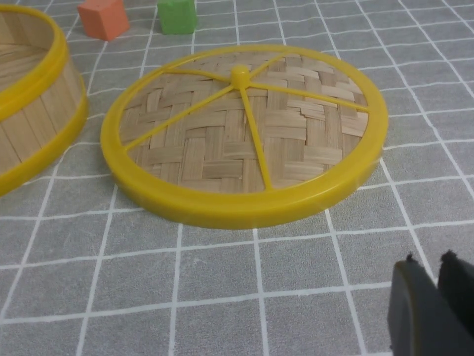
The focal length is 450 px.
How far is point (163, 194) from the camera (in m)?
0.291
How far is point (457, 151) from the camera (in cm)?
33.0
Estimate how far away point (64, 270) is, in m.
0.275
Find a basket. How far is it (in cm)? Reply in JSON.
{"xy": [3, 144], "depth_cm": 31.5}
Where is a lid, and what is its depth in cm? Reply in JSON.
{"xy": [245, 133], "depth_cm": 31.4}
